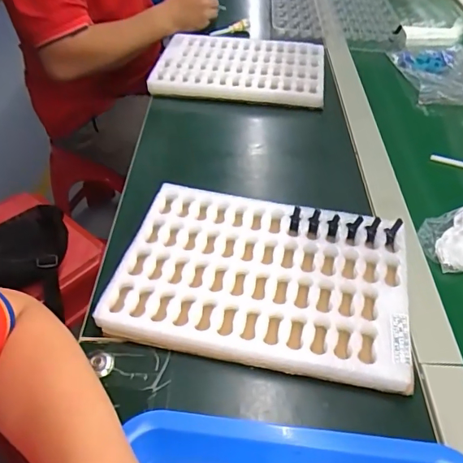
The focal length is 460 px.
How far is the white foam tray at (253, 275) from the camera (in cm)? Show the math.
Opposite edges: (97, 302), (411, 350)
Actual size ≈ 31.7 cm
Apparent size = √((411 − 97)² + (350 − 302)²) = 318 px
Depth = focal length × actual size / apparent size = 460 × 31.7 / 318 = 45.9 cm
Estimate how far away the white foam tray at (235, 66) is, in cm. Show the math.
Opposite edges: (154, 65), (323, 79)
Actual size ≈ 29.0 cm
Apparent size = √((323 − 154)² + (79 − 65)²) = 170 px
Depth = focal length × actual size / apparent size = 460 × 29.0 / 170 = 78.5 cm
